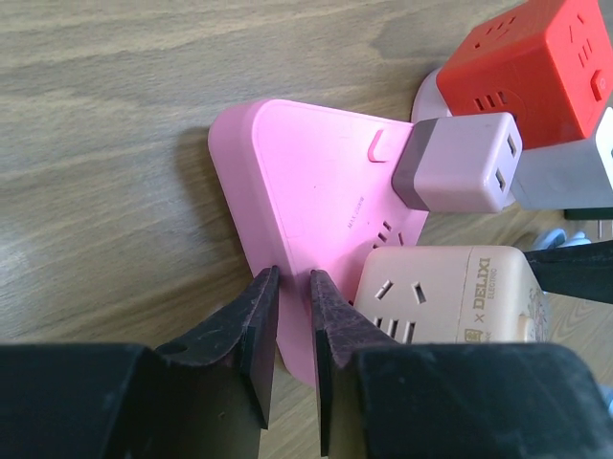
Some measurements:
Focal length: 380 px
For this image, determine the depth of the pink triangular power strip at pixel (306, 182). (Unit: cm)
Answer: 14.7
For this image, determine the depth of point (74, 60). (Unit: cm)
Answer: 13.9
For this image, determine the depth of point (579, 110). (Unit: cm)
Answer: 17.7
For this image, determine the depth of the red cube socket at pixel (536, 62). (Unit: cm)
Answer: 16.7
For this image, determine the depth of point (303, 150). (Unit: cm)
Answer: 14.4
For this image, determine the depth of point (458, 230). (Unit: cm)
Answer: 26.7
